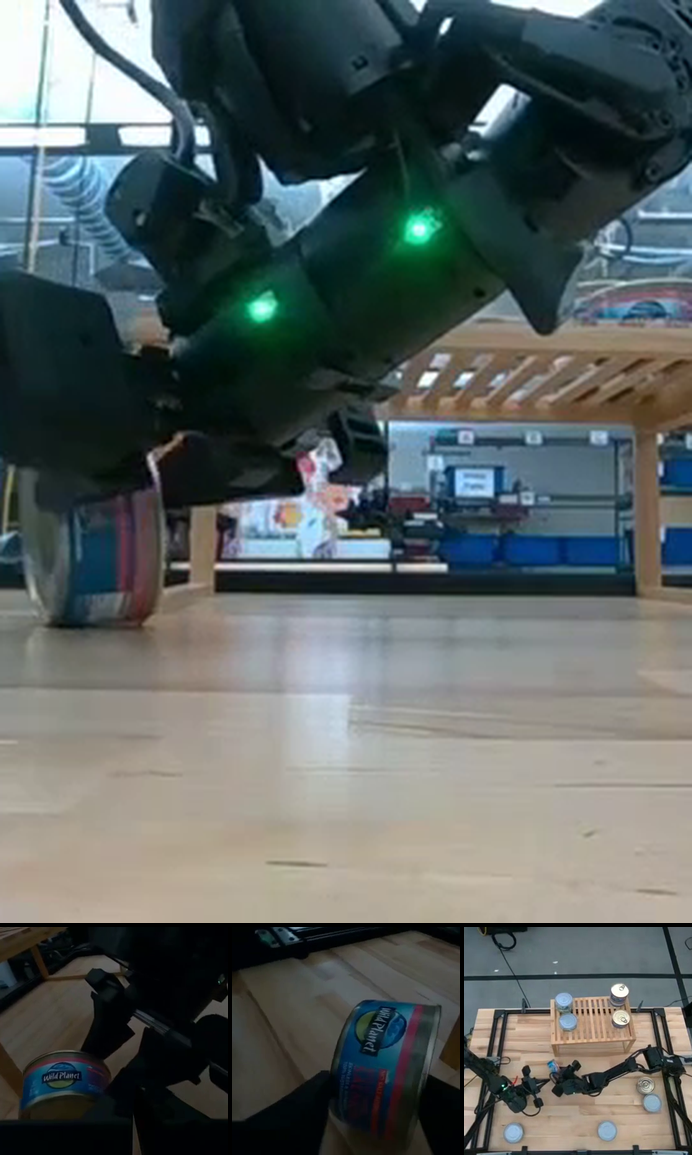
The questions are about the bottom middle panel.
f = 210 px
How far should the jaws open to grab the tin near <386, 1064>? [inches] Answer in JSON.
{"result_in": 1.7}
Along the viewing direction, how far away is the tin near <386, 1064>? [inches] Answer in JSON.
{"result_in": 3.5}
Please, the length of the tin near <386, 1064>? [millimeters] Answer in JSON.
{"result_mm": 67}
